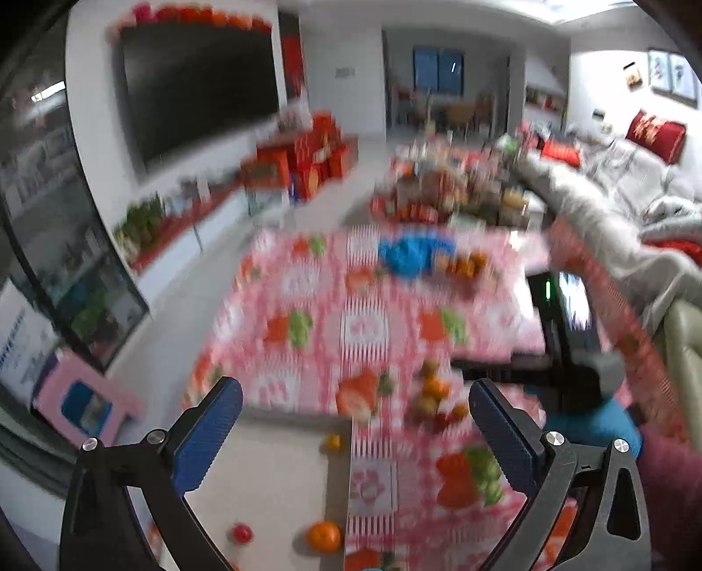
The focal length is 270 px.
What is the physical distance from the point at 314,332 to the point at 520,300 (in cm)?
39.1

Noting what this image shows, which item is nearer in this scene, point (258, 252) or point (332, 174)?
point (258, 252)

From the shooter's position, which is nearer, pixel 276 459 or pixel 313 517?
pixel 313 517

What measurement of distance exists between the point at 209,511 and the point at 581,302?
464mm

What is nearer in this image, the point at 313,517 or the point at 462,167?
the point at 313,517

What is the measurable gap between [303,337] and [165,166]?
6.076 ft

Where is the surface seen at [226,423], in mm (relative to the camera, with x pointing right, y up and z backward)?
(-49, -53, -89)

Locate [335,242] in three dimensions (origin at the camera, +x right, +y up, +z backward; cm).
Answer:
(-3.7, 10.2, -63.8)

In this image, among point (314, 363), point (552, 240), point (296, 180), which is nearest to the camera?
point (314, 363)

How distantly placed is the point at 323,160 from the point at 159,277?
1.811m

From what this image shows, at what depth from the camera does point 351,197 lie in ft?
7.465

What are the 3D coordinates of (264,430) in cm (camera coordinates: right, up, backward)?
(-11.3, -18.6, -30.5)

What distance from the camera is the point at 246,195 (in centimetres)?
201.0

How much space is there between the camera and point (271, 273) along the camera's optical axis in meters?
0.564

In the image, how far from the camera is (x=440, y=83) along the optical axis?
13.923ft

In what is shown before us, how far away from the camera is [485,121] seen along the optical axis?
13.963 feet

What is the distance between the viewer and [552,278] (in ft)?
0.591

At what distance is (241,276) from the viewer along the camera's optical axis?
1.682ft

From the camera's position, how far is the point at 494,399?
0.085 metres

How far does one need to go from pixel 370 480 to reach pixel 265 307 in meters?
0.347

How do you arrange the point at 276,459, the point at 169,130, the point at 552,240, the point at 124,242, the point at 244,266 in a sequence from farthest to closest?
1. the point at 169,130
2. the point at 124,242
3. the point at 552,240
4. the point at 244,266
5. the point at 276,459

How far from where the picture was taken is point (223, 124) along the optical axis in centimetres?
178.9

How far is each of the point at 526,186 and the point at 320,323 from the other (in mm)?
2612
